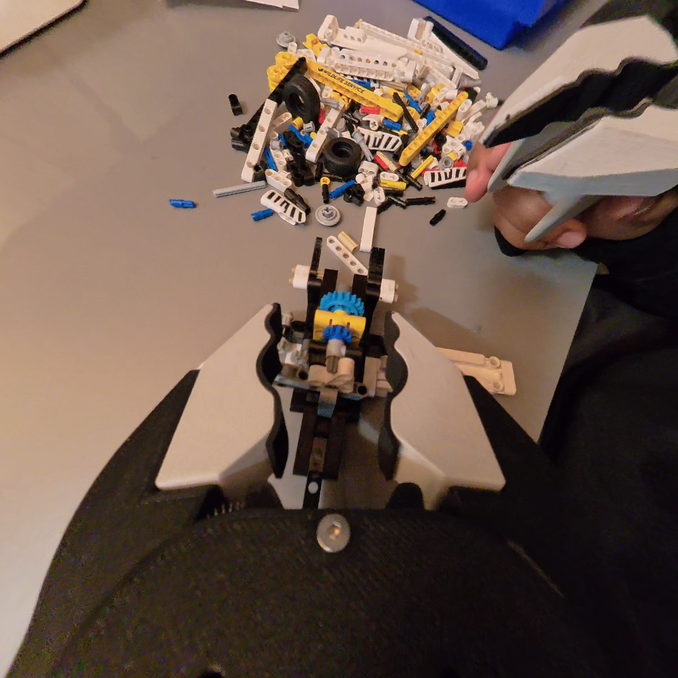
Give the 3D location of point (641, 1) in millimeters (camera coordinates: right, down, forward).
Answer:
(124, -139, 117)

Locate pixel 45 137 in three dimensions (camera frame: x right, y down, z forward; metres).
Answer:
(-0.229, -0.158, 0.222)

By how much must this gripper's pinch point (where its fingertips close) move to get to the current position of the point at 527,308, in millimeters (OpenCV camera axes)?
(140, -8, 59)

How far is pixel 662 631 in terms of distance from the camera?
0.473 feet

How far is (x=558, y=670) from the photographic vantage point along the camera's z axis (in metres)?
0.04

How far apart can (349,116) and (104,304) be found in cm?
23.8

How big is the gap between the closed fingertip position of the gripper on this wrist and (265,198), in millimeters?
122

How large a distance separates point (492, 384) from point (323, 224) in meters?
0.16

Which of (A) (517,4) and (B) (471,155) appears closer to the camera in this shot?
(B) (471,155)

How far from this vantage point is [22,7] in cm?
25.9

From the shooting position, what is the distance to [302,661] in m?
0.04

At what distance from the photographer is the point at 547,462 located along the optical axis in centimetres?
6.6

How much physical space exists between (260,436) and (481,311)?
0.19 metres

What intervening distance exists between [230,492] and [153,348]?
0.499 feet

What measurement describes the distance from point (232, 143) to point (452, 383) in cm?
25.0

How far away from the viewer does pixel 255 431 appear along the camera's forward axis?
0.07 meters

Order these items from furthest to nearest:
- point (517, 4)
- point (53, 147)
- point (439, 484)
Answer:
point (517, 4)
point (53, 147)
point (439, 484)

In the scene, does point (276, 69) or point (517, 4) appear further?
point (517, 4)

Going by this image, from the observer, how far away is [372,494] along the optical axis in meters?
0.17

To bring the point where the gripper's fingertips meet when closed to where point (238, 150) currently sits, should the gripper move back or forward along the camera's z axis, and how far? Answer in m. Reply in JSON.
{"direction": "forward", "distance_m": 0.082}

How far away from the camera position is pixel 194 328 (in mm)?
186

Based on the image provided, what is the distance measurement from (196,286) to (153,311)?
0.104 feet

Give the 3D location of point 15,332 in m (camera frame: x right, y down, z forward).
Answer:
(-0.200, -0.004, 0.176)

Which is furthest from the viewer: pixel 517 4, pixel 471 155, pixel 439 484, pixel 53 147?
pixel 517 4

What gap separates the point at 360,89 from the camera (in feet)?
0.80

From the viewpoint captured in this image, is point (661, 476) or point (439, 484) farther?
point (661, 476)

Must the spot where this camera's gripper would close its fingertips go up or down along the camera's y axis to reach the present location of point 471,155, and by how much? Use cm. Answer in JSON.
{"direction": "up", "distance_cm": 9.0}
